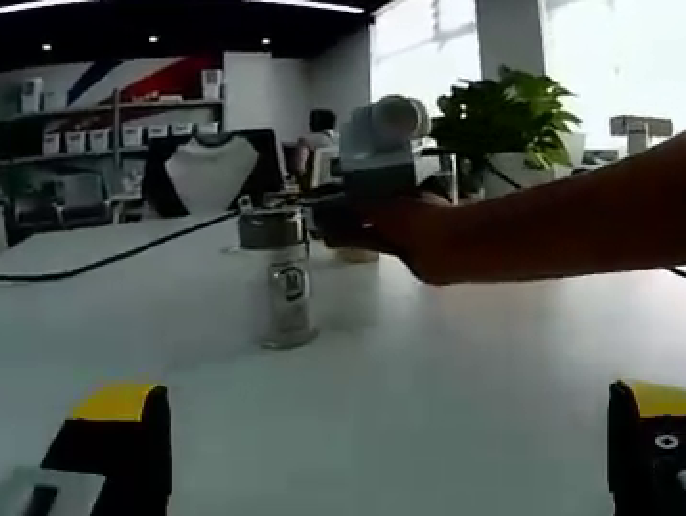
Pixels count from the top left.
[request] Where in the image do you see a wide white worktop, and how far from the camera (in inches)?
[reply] column 399, row 463, 5.6 inches
